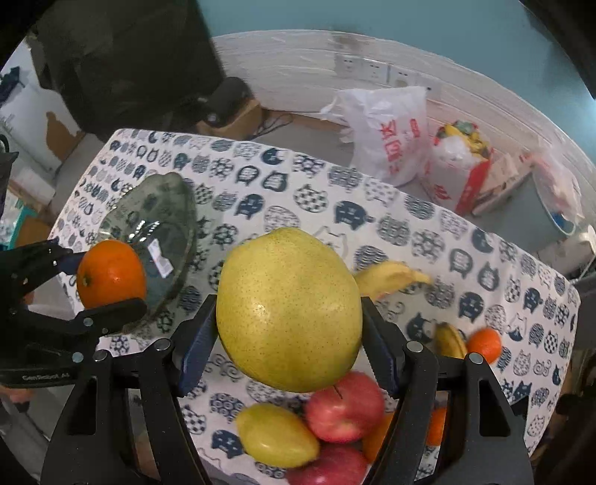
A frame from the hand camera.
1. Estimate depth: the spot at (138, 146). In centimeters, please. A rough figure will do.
42 cm
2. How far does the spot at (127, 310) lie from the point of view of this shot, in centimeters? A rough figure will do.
12 cm
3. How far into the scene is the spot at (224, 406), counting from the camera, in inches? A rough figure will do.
8 in
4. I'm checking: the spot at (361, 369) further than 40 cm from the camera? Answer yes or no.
No
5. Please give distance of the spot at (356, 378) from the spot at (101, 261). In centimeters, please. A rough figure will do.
22 cm
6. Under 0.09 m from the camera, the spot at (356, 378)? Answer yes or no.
No
